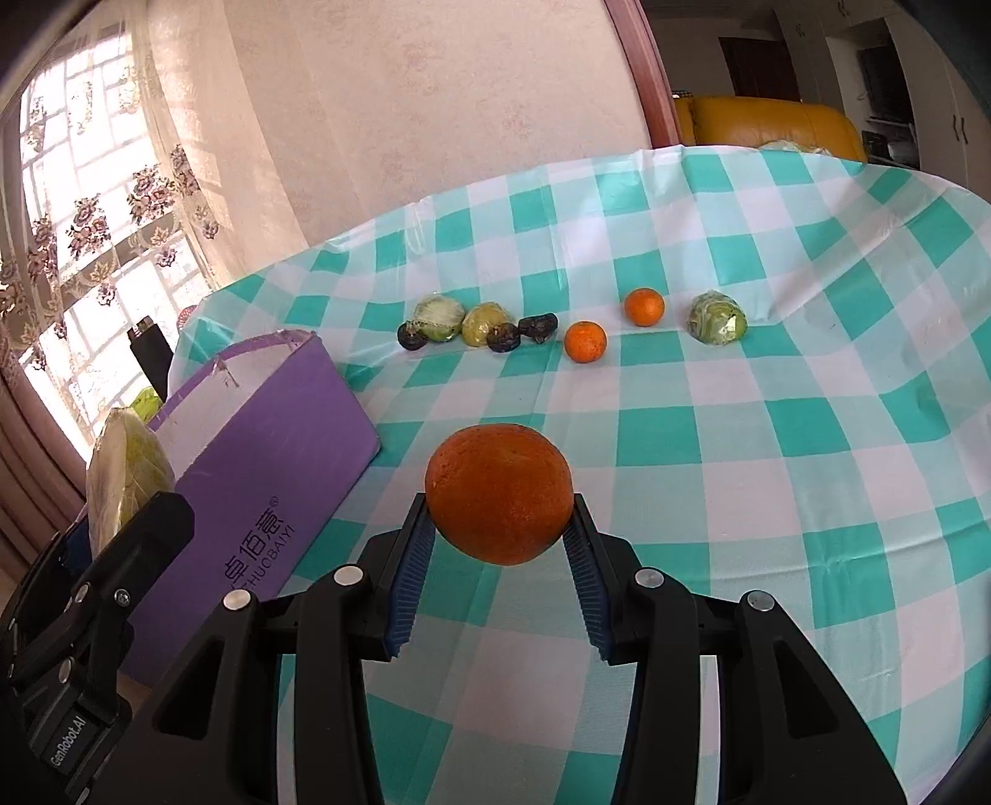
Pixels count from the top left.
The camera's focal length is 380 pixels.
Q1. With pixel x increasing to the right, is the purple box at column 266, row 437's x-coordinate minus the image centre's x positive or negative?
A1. negative

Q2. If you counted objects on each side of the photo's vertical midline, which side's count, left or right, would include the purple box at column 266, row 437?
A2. left

